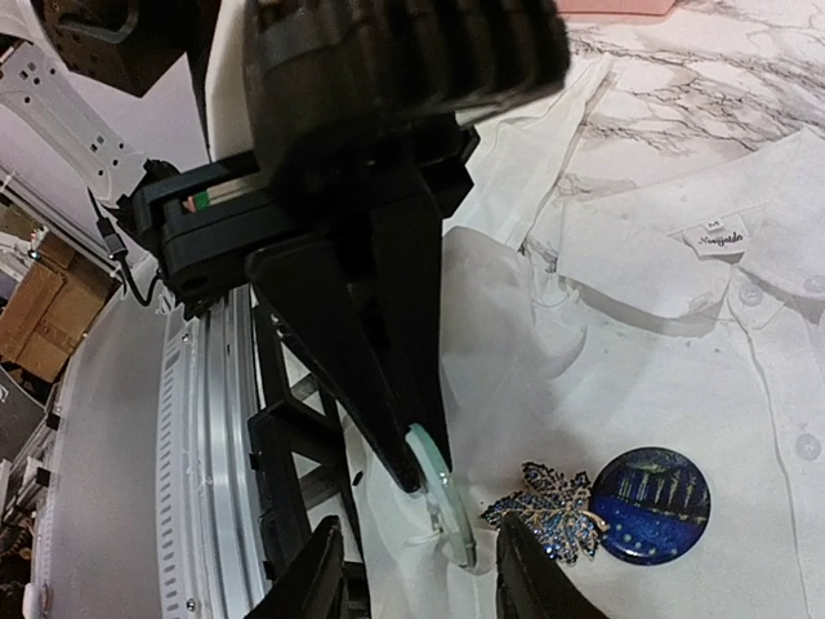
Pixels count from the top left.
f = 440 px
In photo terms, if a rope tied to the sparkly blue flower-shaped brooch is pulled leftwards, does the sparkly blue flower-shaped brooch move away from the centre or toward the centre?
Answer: toward the centre
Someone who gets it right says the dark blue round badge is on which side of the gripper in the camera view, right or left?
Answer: right
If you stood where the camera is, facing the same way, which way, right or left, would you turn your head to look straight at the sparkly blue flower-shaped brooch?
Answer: right
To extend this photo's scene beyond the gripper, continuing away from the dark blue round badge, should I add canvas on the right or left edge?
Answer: left
